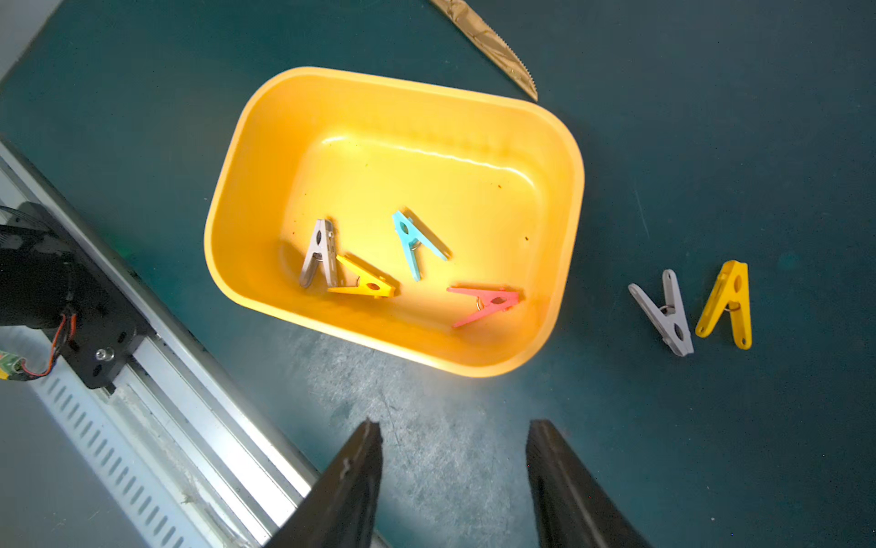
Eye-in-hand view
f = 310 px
Of the yellow clothespin @ <363, 279> and the grey clothespin @ <319, 253>, which one is farther from the gripper's fingertips?
grey clothespin
Which direction, right or left, takes the gripper farther from the shallow yellow plastic storage box @ <380, 105>?
right
Down or up in the picture: which way must the grey clothespin @ <319, 253> go to end up at the shallow yellow plastic storage box @ <380, 105>?
up
